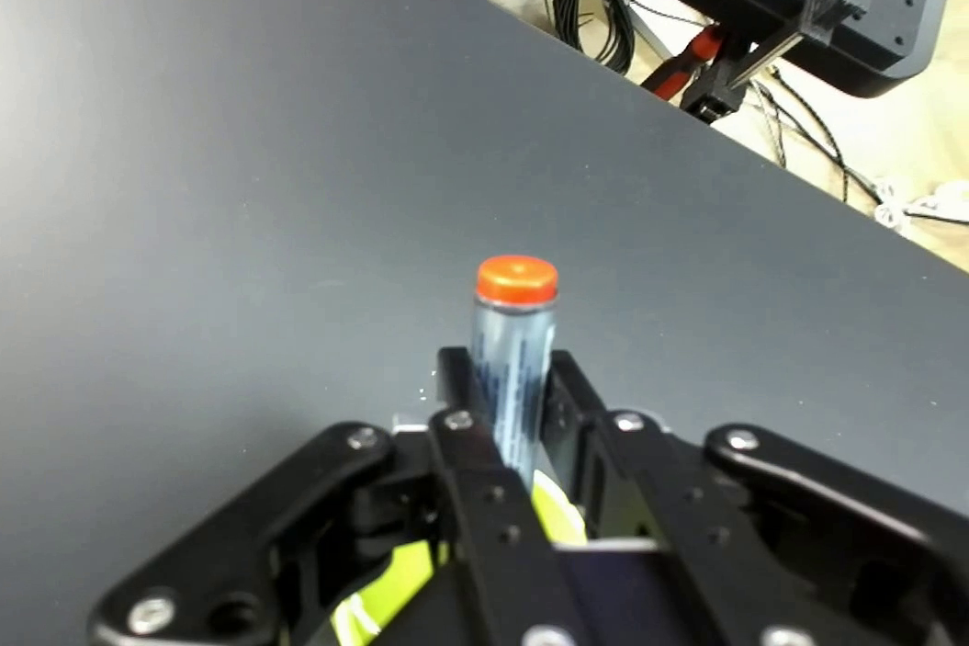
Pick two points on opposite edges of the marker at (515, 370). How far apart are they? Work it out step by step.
Physical span ~ 1.7 cm
Edge pixels: (475, 367), (546, 373)
Span in the image = sqrt((546 - 475)**2 + (373 - 367)**2) = 71 px
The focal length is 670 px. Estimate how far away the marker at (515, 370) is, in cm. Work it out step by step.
Distance from the camera = focal length * physical span / span in the image = 670 * 1.7 / 71 = 16.0 cm
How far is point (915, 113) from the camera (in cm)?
148.2
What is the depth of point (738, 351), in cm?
35.1
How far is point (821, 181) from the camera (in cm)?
139.0
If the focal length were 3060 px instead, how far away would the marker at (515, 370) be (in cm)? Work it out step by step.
Distance from the camera = focal length * physical span / span in the image = 3060 * 1.7 / 71 = 73.3 cm
